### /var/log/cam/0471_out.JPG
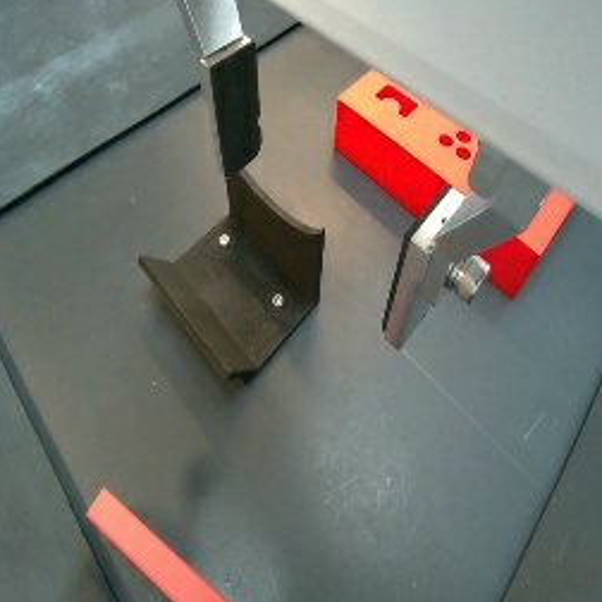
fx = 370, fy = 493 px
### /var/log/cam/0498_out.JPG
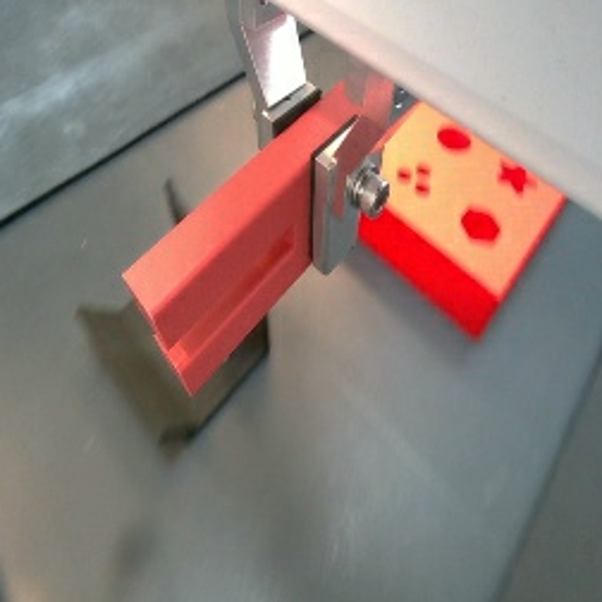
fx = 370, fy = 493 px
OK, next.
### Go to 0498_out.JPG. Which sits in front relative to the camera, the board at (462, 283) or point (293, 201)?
point (293, 201)

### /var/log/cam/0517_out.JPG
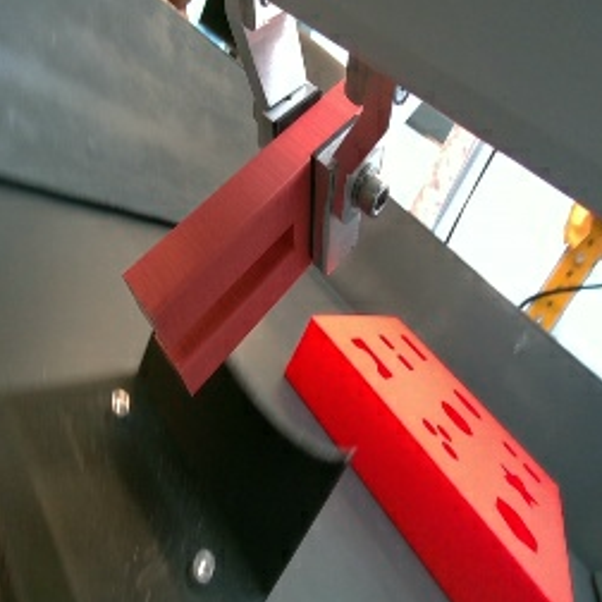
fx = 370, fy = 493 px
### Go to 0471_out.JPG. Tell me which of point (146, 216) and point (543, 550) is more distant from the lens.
point (146, 216)

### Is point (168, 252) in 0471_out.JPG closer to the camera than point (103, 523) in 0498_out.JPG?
no

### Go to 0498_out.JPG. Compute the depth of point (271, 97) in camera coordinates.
13.3 centimetres

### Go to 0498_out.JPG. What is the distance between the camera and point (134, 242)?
38.3 centimetres

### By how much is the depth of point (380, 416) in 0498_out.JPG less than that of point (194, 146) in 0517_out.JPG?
14.5 centimetres

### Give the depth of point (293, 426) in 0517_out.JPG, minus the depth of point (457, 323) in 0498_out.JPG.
-5.1 centimetres

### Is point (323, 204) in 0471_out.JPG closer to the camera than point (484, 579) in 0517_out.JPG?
no

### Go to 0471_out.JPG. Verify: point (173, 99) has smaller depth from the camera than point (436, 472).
no

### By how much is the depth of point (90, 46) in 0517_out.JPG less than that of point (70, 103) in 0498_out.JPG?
7.7 centimetres

